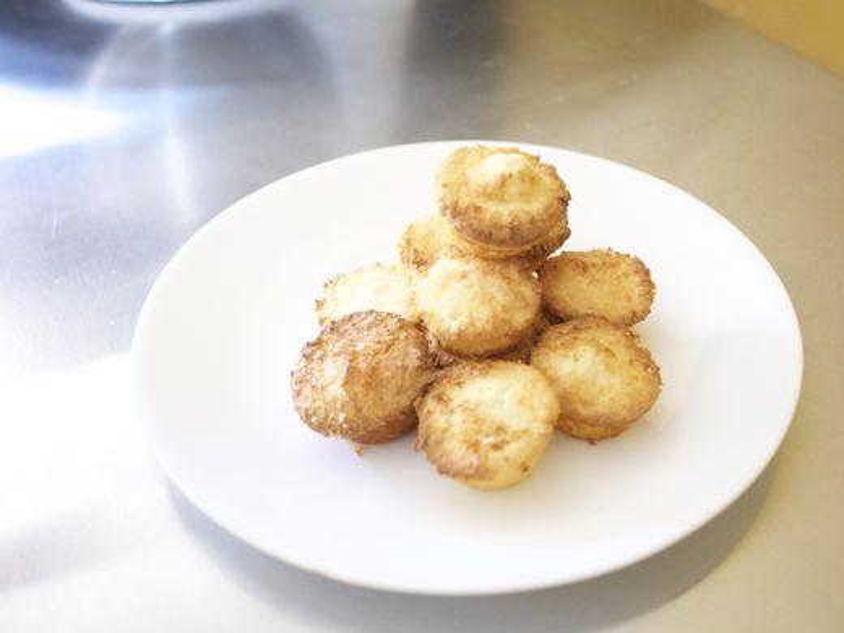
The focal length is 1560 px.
<question>Find the true width of the stack of coconut macaroons at (484, 331). Give it in centimeters.</question>
<answer>roughly 12.7 cm</answer>
<question>Before I go further, how long is the white ceramic plate at (391, 487)? Give it in centimeters.</question>
<answer>roughly 22.4 cm</answer>
<question>How far back from the lens is the stack of coconut macaroons at (484, 331)? Give it in centimeters.</question>
<answer>roughly 52.9 cm</answer>
